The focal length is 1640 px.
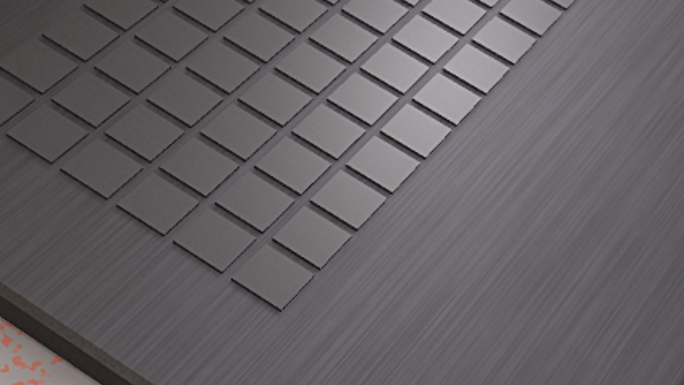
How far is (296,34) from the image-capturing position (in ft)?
1.65

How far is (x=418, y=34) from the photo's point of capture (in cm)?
51.4

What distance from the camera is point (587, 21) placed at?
1.767 ft

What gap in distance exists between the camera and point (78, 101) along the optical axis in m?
0.46
